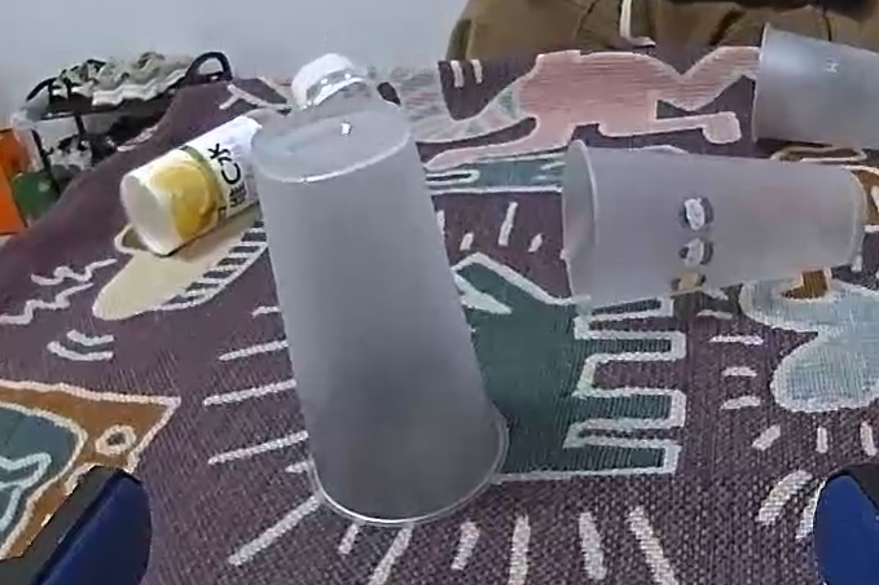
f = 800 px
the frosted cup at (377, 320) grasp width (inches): 2.6
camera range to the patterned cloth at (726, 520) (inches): 11.0
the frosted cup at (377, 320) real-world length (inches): 6.6
